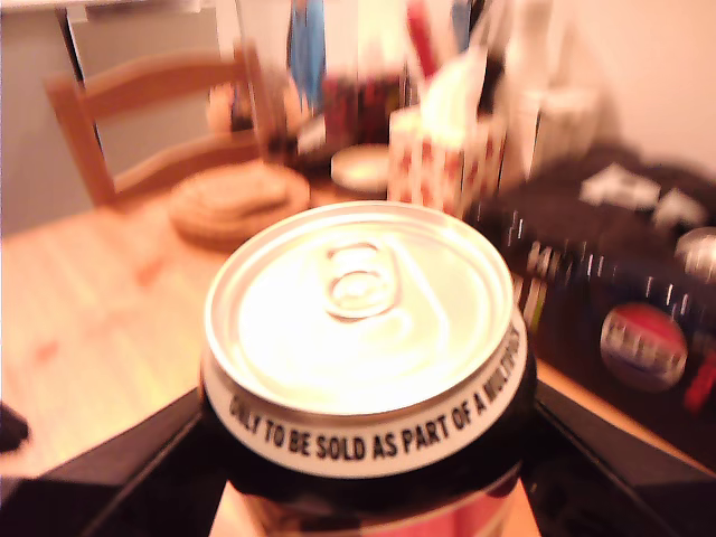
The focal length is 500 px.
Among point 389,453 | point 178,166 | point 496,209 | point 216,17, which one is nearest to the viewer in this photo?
point 389,453

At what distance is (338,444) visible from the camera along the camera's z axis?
0.236 ft

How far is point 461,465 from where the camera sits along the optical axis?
7.5 centimetres

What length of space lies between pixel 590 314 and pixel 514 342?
0.34 m

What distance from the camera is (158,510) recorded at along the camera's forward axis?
3.39 inches

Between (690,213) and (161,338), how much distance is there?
497mm

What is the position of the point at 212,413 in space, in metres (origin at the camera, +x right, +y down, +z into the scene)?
(-0.026, 0.024, 0.087)

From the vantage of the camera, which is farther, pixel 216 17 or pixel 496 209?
pixel 216 17

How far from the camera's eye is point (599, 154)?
1.771 ft

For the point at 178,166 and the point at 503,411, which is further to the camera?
the point at 178,166

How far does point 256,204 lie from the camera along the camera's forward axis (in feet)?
2.01

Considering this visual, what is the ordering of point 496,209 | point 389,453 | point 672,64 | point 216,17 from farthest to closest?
1. point 216,17
2. point 672,64
3. point 496,209
4. point 389,453

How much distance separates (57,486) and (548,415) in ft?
0.28

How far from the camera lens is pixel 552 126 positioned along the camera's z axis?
1.889 ft

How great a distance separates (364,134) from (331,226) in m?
0.73

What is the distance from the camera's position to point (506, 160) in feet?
2.08

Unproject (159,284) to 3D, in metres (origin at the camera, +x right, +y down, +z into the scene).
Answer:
(-0.226, 0.015, 0.557)

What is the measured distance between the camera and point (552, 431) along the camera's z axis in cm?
10.0

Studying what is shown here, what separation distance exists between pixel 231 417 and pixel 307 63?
1.08 meters

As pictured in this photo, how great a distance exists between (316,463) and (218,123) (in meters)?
1.14

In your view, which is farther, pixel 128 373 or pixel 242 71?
pixel 242 71

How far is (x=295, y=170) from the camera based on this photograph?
744mm

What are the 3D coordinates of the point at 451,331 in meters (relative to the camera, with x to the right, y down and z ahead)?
(0.013, 0.009, 0.078)
